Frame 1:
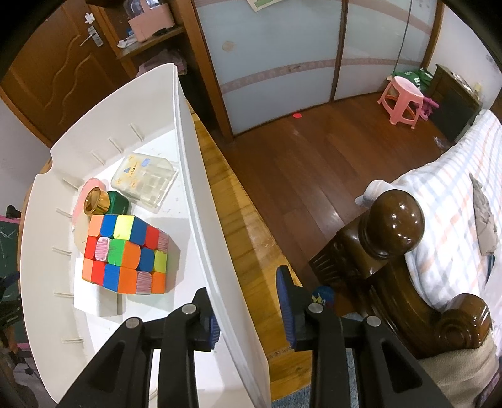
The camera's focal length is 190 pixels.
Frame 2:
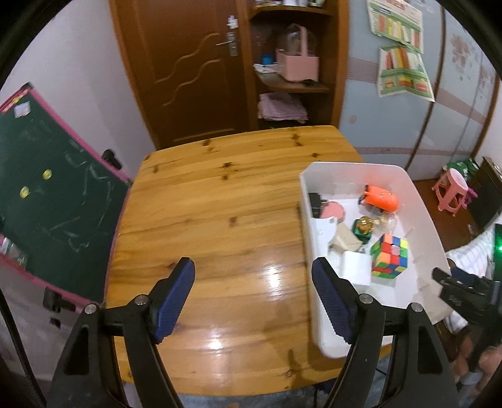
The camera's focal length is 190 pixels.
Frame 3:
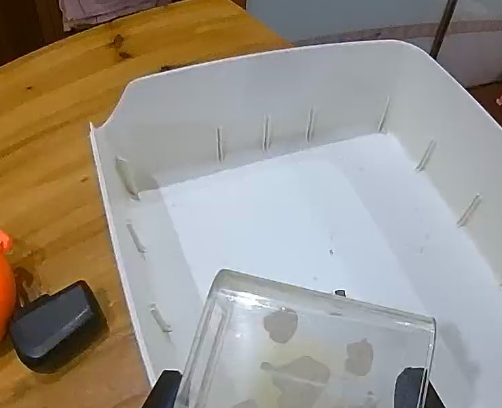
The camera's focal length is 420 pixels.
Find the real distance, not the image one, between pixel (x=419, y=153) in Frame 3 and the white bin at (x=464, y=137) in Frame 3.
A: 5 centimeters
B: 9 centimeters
A: 5 centimeters
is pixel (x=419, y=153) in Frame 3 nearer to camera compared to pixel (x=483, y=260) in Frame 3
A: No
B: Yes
A: No
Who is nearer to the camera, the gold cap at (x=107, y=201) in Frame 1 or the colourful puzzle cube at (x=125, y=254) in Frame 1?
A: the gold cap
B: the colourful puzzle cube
B: the colourful puzzle cube
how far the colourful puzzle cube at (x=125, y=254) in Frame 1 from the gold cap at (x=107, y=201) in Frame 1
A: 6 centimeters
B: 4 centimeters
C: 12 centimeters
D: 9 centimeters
D: 9 centimeters
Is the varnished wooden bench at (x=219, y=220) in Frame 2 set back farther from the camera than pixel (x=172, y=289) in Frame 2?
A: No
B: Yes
B: Yes
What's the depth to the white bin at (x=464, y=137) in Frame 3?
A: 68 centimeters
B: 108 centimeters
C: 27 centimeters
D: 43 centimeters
C: 27 centimeters
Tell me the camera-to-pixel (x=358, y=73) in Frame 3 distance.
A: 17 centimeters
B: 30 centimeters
B: 30 centimeters
